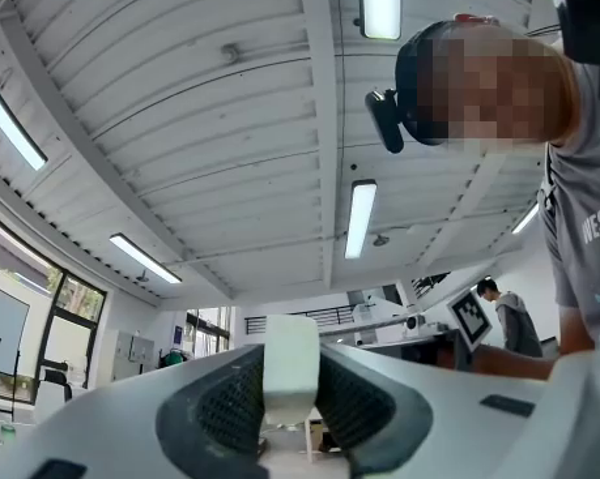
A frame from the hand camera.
* **the spot at pixel 383,230 or the spot at pixel 364,235 farther away:** the spot at pixel 383,230
* **the spot at pixel 162,182 distance from viewpoint:** 1.65 m
* **deeper object, the spot at pixel 120,221 vs the spot at pixel 149,359:** the spot at pixel 149,359
* **measured depth of the spot at pixel 130,302:** 3.07 m
* **the spot at pixel 190,290 depth:** 3.71 m
